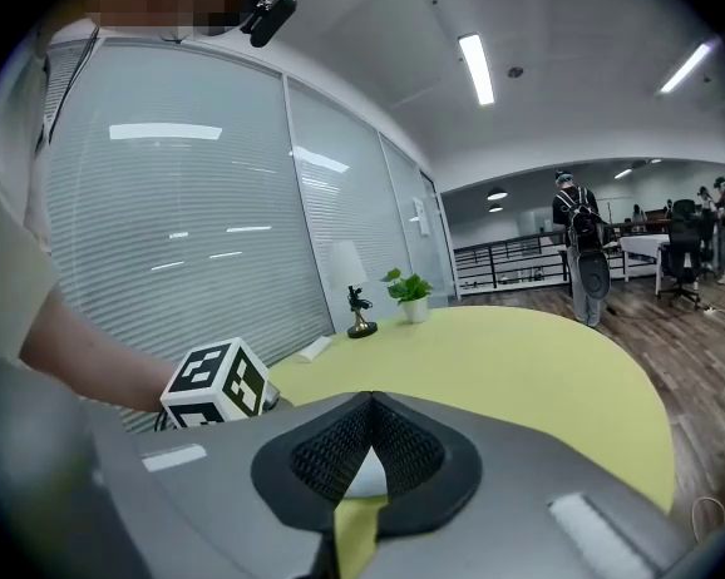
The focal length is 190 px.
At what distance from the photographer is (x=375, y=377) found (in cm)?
43.3

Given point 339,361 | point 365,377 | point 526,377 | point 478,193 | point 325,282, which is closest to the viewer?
point 526,377

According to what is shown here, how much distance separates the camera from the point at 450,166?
292.6 centimetres

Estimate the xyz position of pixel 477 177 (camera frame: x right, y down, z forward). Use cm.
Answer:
(199.8, -200.1, 274.1)

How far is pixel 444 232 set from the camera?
3207 millimetres

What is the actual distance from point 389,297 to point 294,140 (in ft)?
3.906

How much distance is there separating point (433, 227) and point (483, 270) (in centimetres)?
185.6

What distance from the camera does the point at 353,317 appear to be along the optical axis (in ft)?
3.541

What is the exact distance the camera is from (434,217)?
2782mm

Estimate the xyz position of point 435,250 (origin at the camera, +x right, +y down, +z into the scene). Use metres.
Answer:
(1.038, -0.566, 2.552)

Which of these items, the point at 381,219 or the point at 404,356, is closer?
the point at 404,356

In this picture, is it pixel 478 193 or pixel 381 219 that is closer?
pixel 381 219

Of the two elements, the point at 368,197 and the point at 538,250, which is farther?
the point at 538,250

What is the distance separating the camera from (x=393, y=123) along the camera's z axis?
6.542ft

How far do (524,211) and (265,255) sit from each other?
446.4cm

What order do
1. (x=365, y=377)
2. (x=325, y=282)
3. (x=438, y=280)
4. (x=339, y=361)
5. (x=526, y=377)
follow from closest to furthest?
1. (x=526, y=377)
2. (x=365, y=377)
3. (x=339, y=361)
4. (x=325, y=282)
5. (x=438, y=280)

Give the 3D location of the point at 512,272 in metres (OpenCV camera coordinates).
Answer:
(3.036, -0.359, 3.215)

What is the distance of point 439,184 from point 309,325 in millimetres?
3577

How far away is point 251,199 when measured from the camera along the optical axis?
0.695 metres

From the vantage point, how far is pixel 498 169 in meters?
2.487

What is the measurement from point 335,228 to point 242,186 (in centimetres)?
52.5

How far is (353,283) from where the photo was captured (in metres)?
0.733

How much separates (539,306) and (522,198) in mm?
2378
